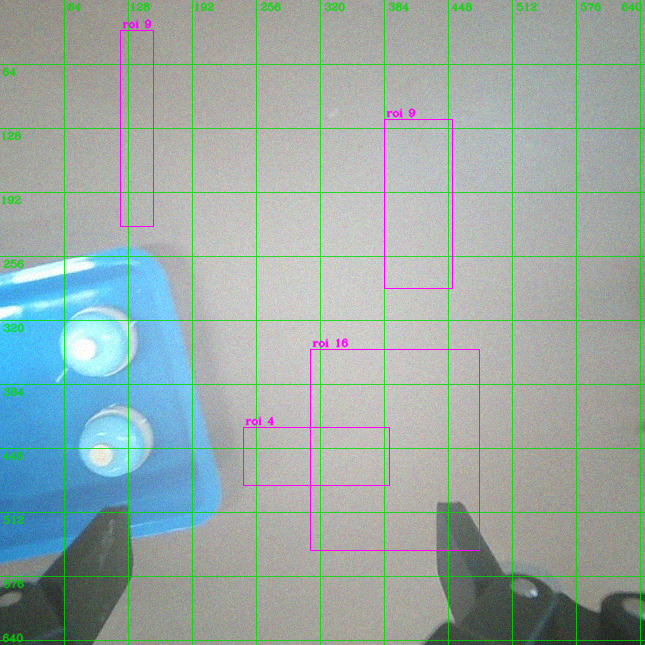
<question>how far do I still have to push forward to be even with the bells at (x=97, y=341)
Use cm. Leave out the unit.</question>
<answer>28.8</answer>
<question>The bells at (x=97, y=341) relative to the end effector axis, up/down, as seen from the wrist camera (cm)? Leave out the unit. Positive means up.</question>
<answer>+1.2</answer>
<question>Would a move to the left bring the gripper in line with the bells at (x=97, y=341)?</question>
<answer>yep</answer>
